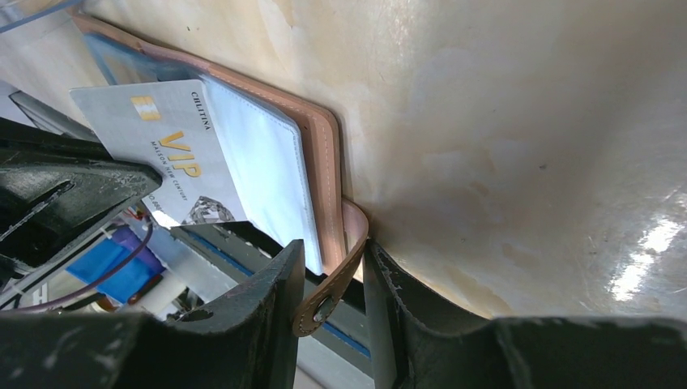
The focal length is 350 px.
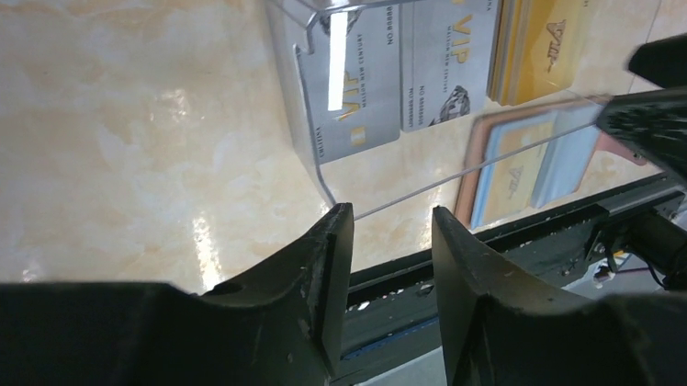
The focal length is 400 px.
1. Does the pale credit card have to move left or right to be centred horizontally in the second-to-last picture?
right
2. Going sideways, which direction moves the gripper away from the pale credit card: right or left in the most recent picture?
left
